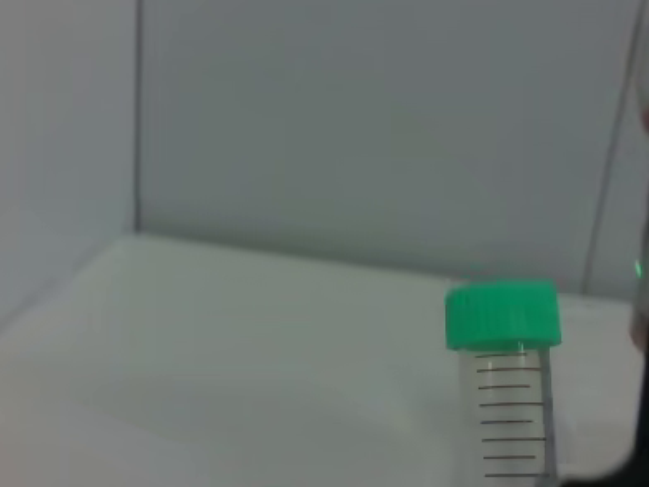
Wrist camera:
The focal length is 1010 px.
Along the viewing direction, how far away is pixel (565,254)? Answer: About 80.3 cm from the camera.
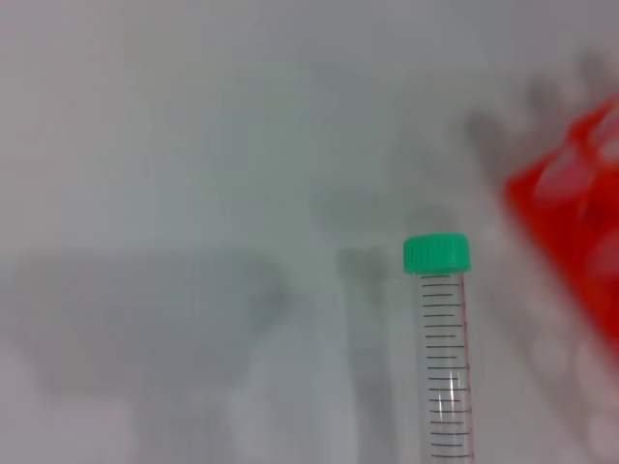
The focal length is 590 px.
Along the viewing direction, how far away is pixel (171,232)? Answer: About 22.0 cm from the camera.
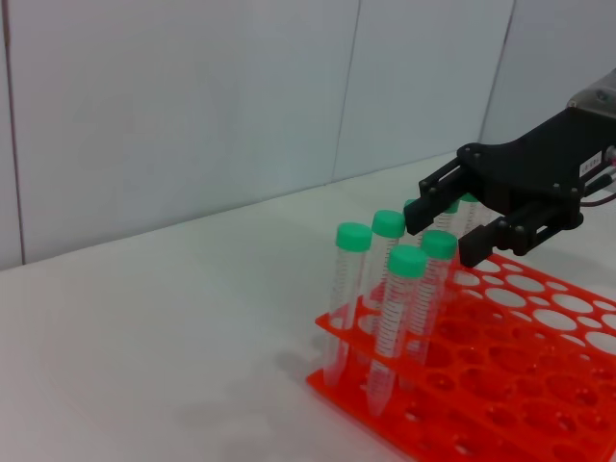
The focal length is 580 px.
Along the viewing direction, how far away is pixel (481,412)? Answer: About 30.6 cm from the camera.
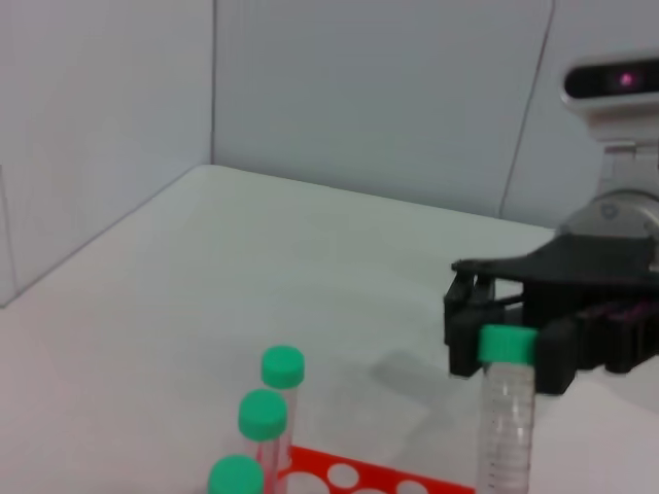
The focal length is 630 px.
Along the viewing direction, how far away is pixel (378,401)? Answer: About 45.1 cm from the camera.
